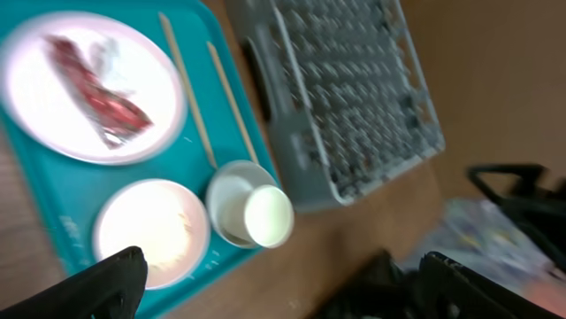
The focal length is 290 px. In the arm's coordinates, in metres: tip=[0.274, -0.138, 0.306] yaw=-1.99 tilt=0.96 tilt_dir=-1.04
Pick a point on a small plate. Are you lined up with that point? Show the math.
Small plate: at (40, 105)
Going straight down, the gripper lands at: (108, 245)
Error right in the image ≈ -0.089 m
Error up in the image ≈ 0.144 m
Image right, in the arm's axes = (cos(yaw), sin(yaw)) = (cos(-1.99), sin(-1.99)) = (-0.407, -0.913)
Image up, in the arm's axes = (-sin(yaw), cos(yaw)) = (0.913, -0.407)
Move = error right × image right + error up × image up = -0.089 × (-0.407, -0.913) + 0.144 × (0.913, -0.407) = (0.168, 0.023) m
Target = tip + move = (0.274, -0.138) + (0.168, 0.023) = (0.442, -0.115) m
Distance to move = √(0.168² + 0.023²) = 0.170 m
Lined up (within 0.02 m)? 0.170 ≥ 0.02, so no
